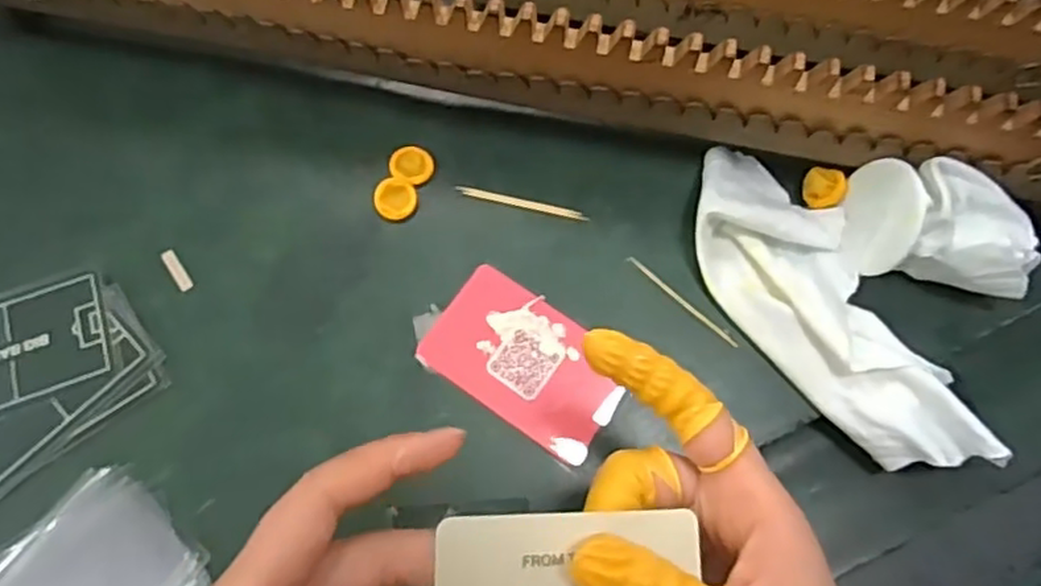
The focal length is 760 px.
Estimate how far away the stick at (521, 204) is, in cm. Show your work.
Endpoints: (456, 190), (588, 218)
Real size ≈ 6.6 cm
Size in the image = √((588 − 456)² + (218 − 190)²) = 135 px
Depth = focal length × real size / size in the image = 760 × 6.6 / 135 = 37.2 cm
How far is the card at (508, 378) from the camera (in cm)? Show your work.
Endpoints: (446, 307), (610, 422)
Real size ≈ 8.9 cm
Size in the image = √((610 − 446)² + (422 − 307)²) = 200 px
Depth = focal length × real size / size in the image = 760 × 8.9 / 200 = 33.8 cm
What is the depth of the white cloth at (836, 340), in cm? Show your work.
Endpoints: (710, 150), (1003, 464)
Real size ≈ 19.3 cm
Size in the image = √((1003 − 710)² + (464 − 150)²) = 429 px
Depth = focal length × real size / size in the image = 760 × 19.3 / 429 = 34.2 cm
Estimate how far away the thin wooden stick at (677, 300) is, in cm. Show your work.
Endpoints: (627, 257), (737, 347)
Real size ≈ 6.6 cm
Size in the image = √((737 − 627)² + (347 − 257)²) = 142 px
Depth = focal length × real size / size in the image = 760 × 6.6 / 142 = 35.3 cm
